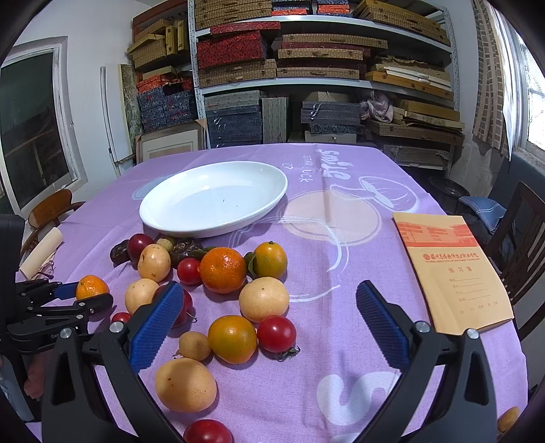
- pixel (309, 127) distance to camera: 1256 mm
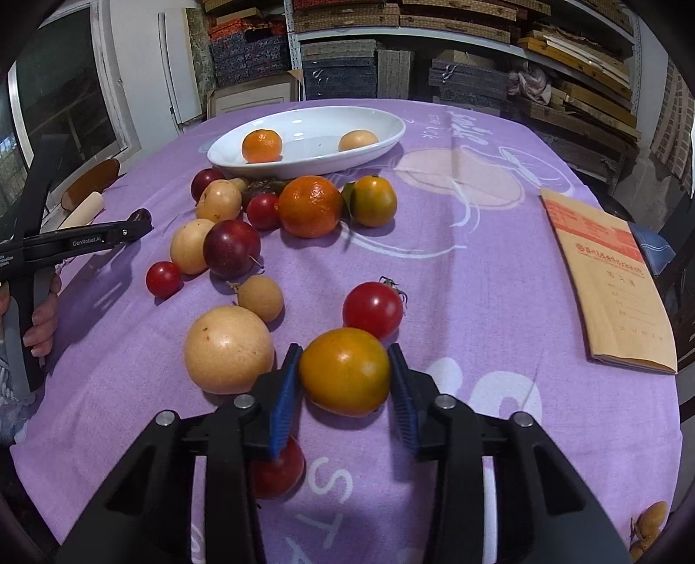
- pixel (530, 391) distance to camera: 109 mm
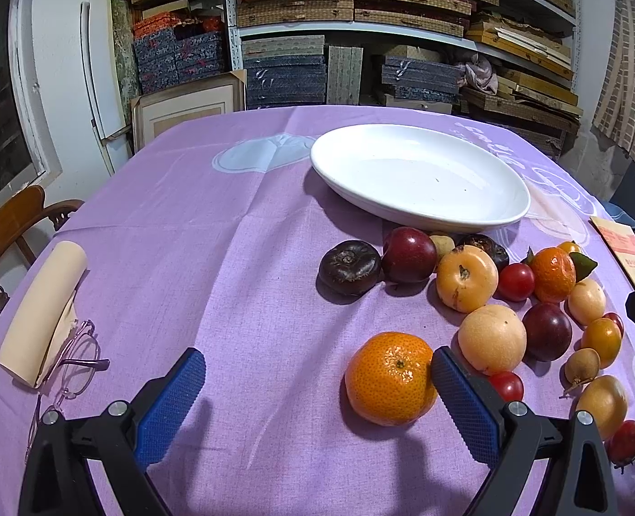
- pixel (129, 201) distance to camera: 317 mm
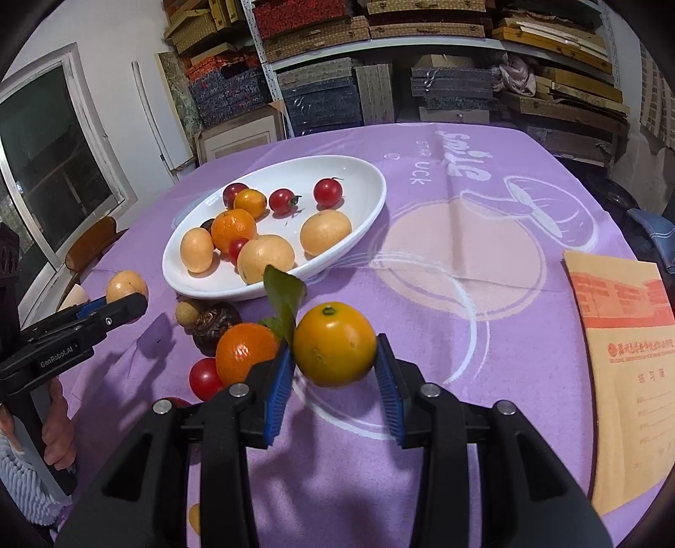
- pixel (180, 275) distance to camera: 231 mm
